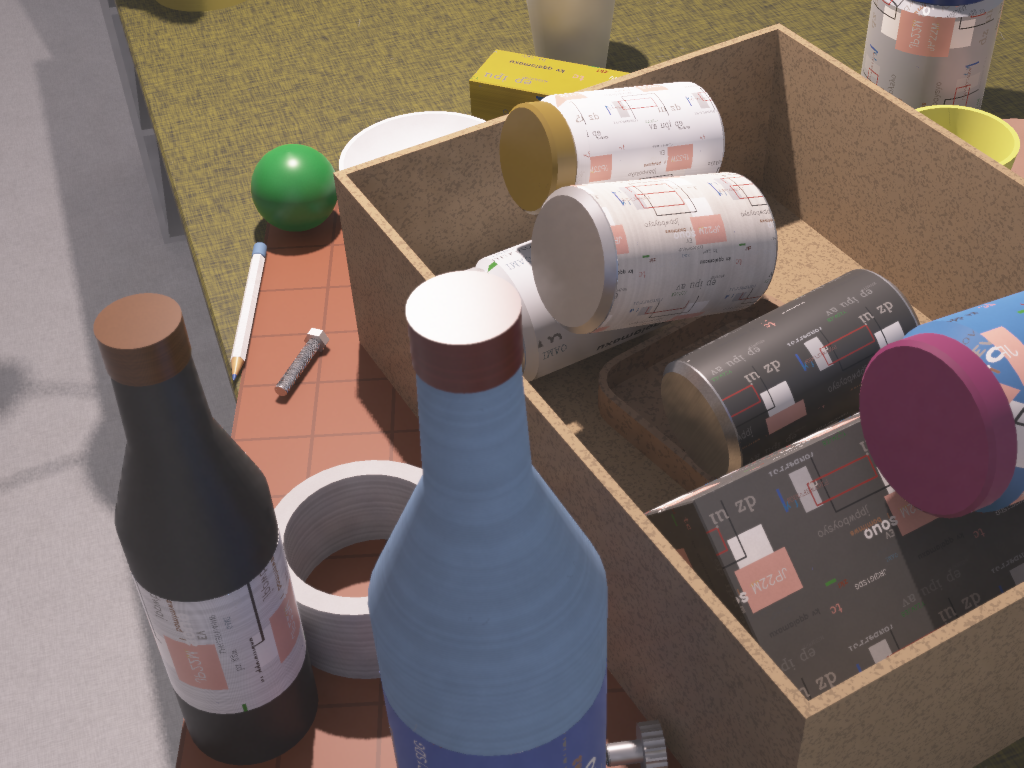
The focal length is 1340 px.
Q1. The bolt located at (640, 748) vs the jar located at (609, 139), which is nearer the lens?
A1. the bolt

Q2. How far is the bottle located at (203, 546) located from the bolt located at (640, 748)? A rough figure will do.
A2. 21 cm

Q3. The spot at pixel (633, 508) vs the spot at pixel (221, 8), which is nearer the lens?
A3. the spot at pixel (633, 508)

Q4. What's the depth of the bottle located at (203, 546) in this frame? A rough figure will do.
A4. 50 cm

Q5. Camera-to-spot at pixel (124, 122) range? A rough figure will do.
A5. 260 cm

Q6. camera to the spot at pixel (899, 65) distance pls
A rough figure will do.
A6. 90 cm

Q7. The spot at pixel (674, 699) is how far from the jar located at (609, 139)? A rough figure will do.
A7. 29 cm

